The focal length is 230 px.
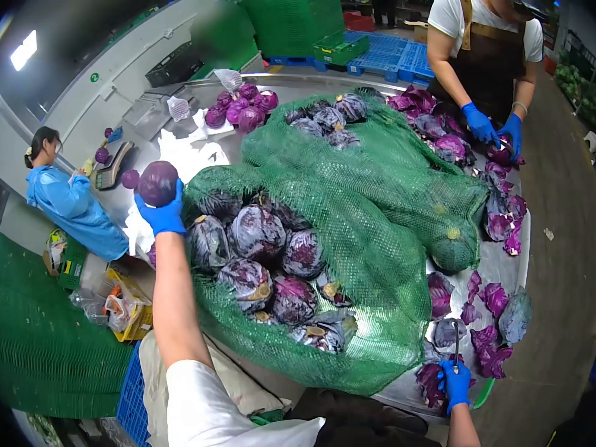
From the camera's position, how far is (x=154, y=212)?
0.403 meters

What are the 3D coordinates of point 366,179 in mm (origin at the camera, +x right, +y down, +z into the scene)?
(169, -108, 540)

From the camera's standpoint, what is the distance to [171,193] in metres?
0.458

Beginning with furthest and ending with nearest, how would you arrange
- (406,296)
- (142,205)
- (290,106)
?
(290,106)
(406,296)
(142,205)

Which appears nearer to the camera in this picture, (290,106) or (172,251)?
(172,251)

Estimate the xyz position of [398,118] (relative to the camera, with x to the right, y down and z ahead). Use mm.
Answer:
(366, -384, 721)

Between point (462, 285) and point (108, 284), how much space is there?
2566 millimetres

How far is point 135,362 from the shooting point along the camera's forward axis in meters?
1.235

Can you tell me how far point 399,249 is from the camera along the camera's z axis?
1.505 ft

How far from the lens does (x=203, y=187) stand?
526mm

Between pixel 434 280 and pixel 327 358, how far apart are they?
1.152 ft

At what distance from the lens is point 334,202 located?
1.580 feet

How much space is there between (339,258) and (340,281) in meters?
0.048

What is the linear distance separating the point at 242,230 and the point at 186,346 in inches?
9.93

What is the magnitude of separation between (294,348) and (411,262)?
30.4 centimetres

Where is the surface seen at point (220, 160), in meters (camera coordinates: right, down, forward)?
(-0.322, -0.262, 0.895)

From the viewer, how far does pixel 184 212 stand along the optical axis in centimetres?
55.1

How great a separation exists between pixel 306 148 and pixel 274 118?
216 mm

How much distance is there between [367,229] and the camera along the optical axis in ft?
1.546

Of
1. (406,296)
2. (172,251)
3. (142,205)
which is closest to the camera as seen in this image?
(172,251)

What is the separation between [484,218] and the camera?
19.75 inches

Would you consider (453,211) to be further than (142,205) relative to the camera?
Yes
